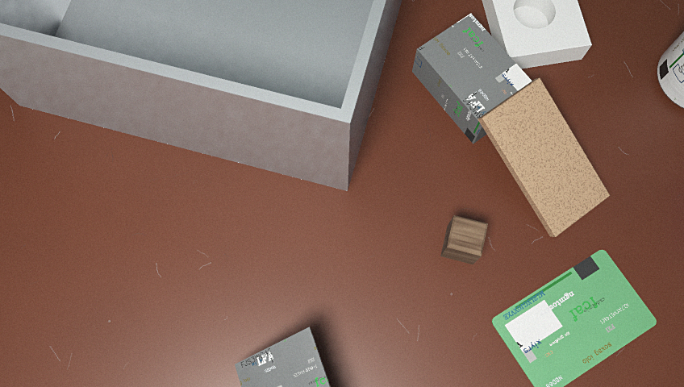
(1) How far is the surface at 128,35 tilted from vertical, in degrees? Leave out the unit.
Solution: 90
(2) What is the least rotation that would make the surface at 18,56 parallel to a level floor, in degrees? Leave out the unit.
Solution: 90
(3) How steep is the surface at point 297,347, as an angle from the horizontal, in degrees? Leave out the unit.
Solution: 46
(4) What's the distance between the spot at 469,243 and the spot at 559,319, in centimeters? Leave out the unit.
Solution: 7.5
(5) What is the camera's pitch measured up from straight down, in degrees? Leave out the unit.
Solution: 17
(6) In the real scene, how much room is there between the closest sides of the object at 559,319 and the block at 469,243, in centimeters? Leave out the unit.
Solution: 3.3
